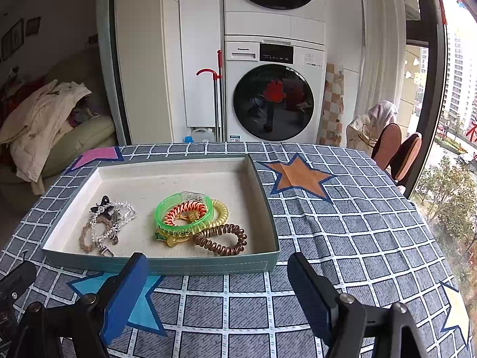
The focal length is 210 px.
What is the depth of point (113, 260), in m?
0.20
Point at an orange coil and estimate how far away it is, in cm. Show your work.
Pixel: (185, 206)
Opposite edges: (164, 218), (205, 206)
Apparent size = √((205 − 164)² + (218 − 206)²) = 43 px
True size ≈ 5.5 cm
Distance from the camera = focal length × true size ÷ apparent size = 210 × 5.5 ÷ 43 = 26.9 cm
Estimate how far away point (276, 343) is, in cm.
15.2
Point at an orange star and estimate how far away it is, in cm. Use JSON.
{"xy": [293, 174], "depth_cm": 36.8}
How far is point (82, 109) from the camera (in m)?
0.95
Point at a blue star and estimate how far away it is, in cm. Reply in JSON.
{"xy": [143, 317], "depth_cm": 17.6}
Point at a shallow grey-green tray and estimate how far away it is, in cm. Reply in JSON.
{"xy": [229, 179], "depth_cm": 35.8}
